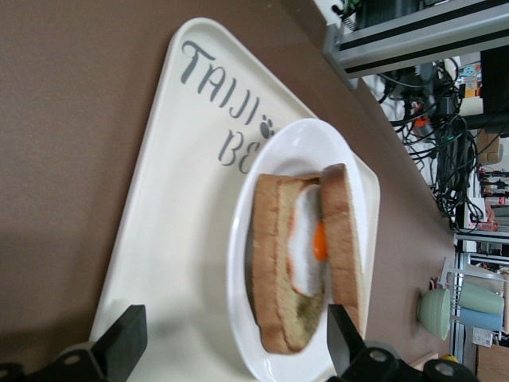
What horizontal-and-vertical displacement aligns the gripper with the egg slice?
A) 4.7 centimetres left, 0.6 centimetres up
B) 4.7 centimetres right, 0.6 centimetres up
B) 4.7 centimetres right, 0.6 centimetres up
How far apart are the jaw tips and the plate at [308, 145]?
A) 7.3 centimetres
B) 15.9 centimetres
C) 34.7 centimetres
B) 15.9 centimetres
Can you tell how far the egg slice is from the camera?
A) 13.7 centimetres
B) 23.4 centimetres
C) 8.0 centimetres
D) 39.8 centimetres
B) 23.4 centimetres
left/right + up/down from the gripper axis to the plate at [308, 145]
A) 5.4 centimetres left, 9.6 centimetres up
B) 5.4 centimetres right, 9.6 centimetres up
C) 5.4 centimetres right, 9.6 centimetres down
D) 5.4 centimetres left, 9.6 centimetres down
B) 5.4 centimetres right, 9.6 centimetres up
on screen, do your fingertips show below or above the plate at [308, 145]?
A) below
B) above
A) below
